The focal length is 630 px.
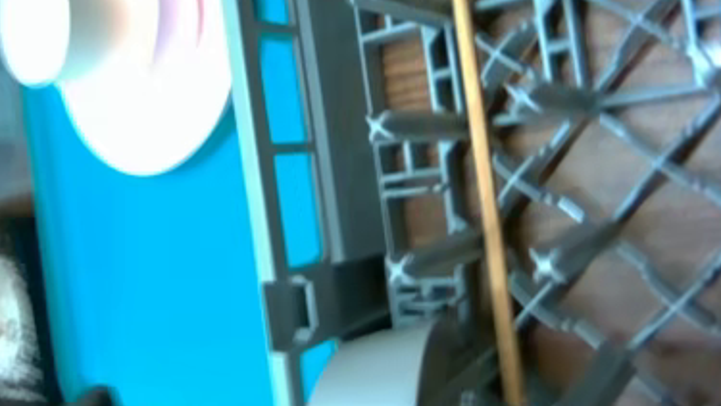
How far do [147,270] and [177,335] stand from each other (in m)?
0.05

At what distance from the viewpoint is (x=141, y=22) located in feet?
1.11

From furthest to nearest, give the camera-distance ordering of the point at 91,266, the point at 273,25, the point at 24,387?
1. the point at 24,387
2. the point at 91,266
3. the point at 273,25

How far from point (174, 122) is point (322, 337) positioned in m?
0.19

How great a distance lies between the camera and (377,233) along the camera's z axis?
308mm

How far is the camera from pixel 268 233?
249mm

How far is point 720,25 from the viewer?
23.9 cm

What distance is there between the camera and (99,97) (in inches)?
14.49

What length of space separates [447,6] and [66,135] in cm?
34.3

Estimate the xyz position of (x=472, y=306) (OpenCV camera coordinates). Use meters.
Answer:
(0.051, 0.048, 0.300)

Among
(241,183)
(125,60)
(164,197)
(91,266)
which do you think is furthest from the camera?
(91,266)

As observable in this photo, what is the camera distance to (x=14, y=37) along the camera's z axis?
0.35 m

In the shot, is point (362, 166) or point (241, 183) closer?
point (362, 166)

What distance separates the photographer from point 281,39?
0.878 feet

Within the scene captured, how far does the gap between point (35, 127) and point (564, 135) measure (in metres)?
0.41

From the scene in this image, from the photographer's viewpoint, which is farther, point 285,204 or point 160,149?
point 160,149

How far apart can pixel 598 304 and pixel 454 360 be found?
68 millimetres

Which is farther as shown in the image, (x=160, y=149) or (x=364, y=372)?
(x=160, y=149)

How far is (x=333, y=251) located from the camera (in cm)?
28.3

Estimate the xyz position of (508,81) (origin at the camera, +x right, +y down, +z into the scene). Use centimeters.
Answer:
(6.3, -5.3, 27.8)

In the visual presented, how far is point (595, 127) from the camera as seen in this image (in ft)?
0.89

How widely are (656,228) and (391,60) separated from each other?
0.477ft

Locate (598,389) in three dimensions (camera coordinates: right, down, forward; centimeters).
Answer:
(7.8, 6.2, 21.8)
